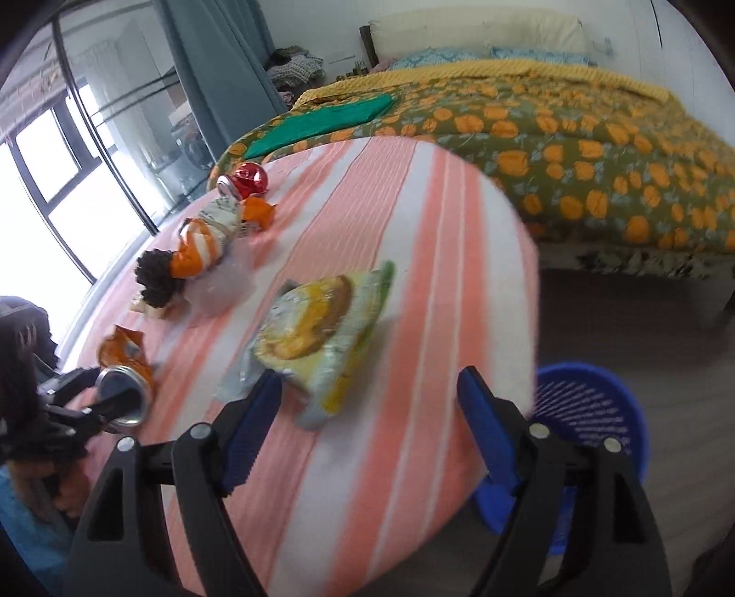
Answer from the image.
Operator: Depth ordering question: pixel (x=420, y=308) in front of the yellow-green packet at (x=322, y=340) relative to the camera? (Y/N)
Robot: N
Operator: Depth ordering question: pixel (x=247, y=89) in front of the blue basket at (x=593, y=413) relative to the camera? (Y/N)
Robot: N
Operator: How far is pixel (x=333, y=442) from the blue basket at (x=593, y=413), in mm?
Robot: approximately 425 mm
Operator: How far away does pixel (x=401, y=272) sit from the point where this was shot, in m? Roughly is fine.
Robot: approximately 0.19 m
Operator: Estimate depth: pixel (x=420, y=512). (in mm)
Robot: approximately 96 mm
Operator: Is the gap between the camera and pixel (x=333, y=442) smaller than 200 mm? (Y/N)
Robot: Y
